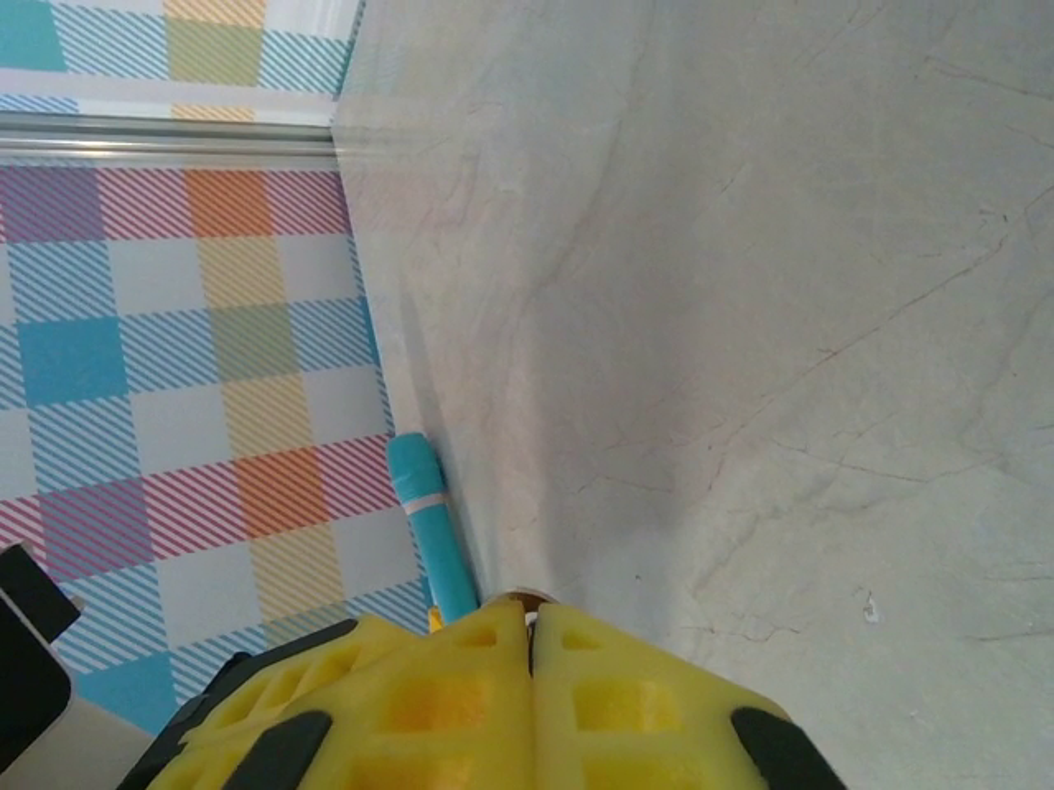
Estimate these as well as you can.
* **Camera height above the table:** 8.0 inches
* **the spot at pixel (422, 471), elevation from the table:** 0.9 inches
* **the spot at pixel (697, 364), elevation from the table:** 0.0 inches
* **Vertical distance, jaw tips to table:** 6.5 inches
